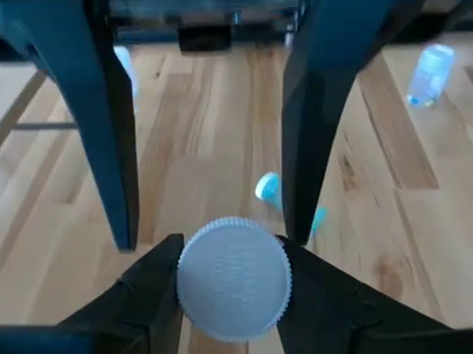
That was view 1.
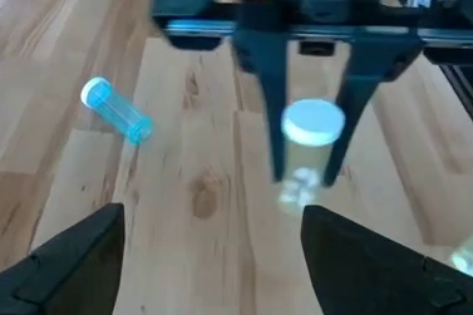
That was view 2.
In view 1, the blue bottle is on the right.
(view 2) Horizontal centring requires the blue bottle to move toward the right.
